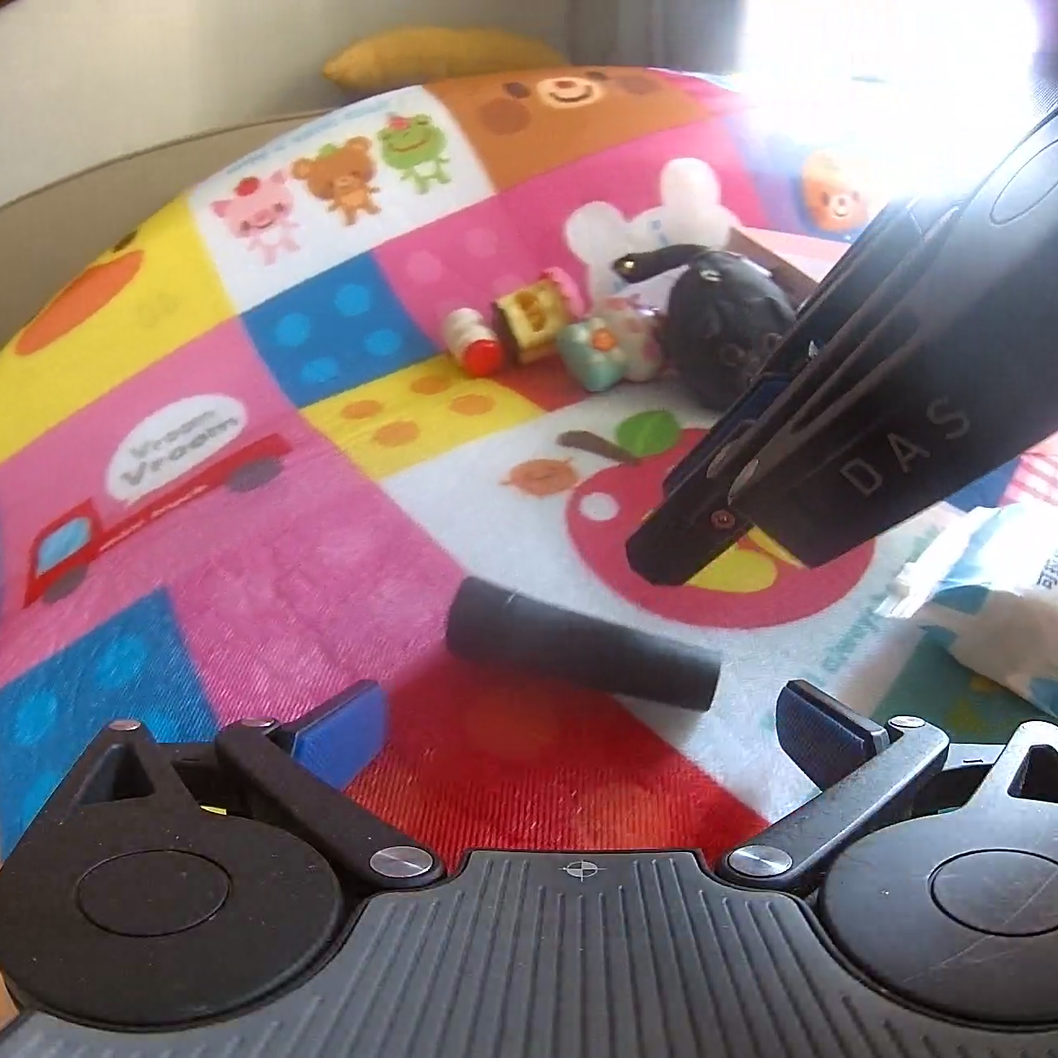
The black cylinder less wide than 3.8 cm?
yep
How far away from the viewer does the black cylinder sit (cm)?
The black cylinder sits about 16.4 cm away.
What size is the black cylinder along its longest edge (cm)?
I'd say 7.7 cm.
